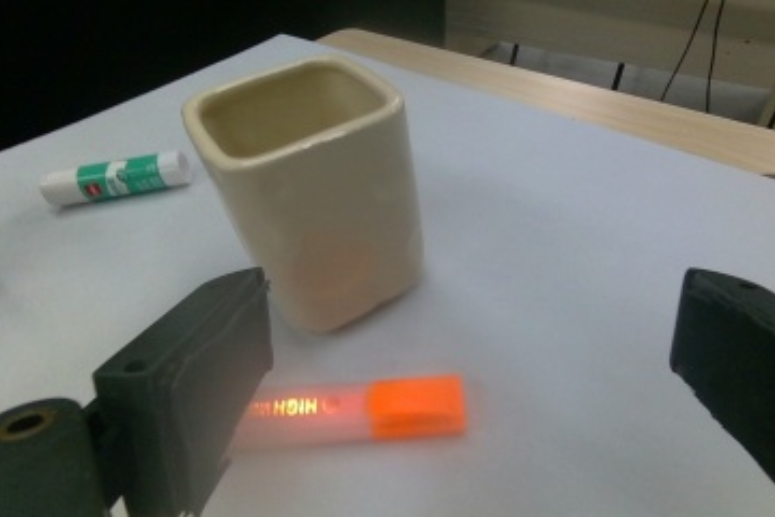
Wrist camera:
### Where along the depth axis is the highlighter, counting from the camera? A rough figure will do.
0.20 m.

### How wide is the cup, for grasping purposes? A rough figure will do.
0.08 m.

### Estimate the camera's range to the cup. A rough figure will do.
0.18 m.

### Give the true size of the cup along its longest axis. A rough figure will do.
0.13 m.

